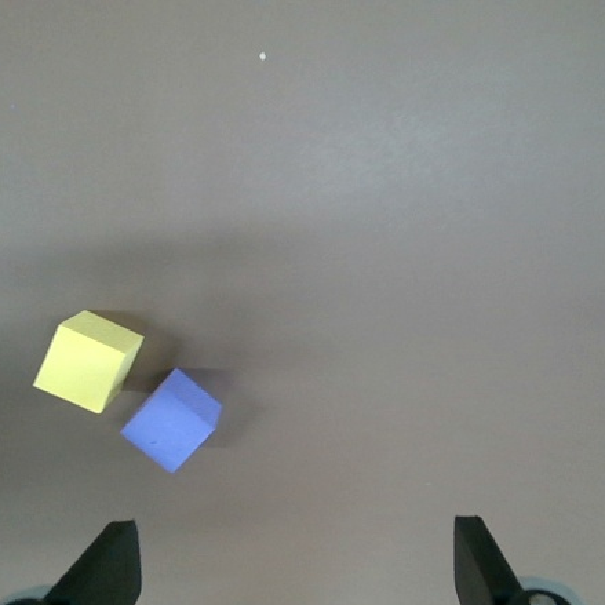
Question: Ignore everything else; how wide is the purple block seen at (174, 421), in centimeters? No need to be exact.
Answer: 6 centimeters.

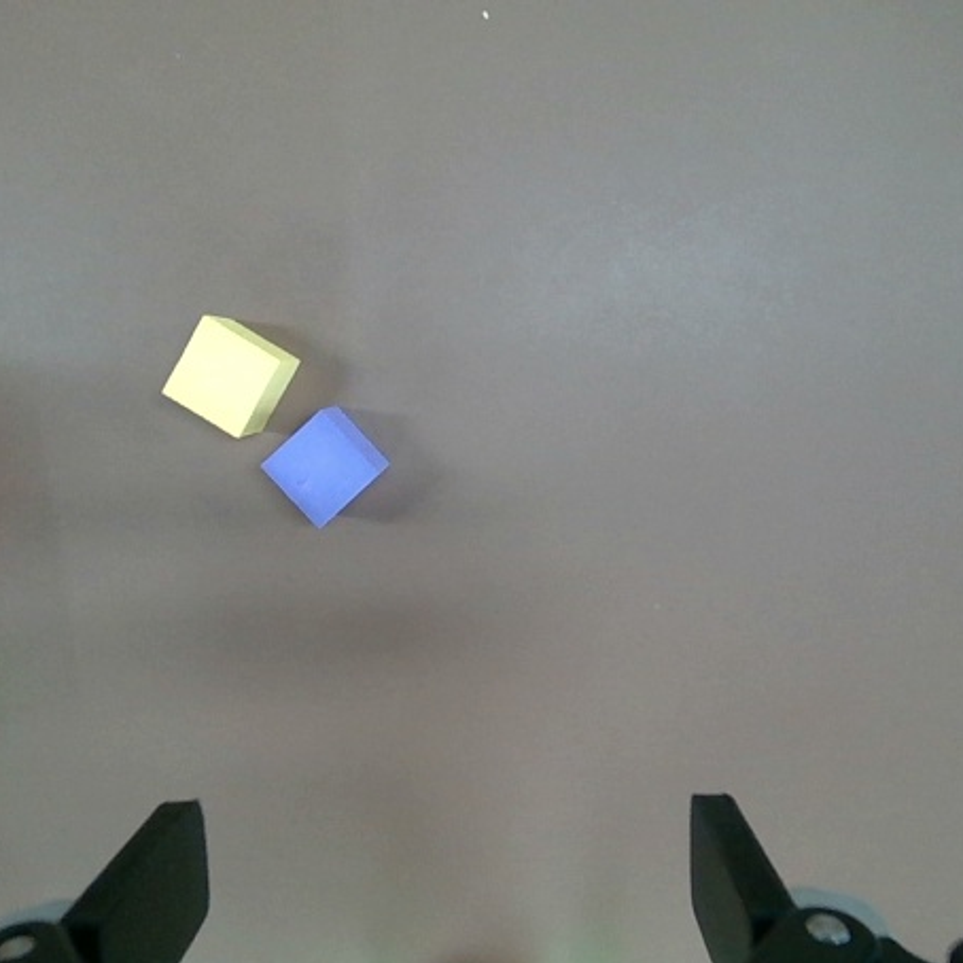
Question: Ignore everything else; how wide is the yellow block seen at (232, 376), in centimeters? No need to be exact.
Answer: 7 centimeters.

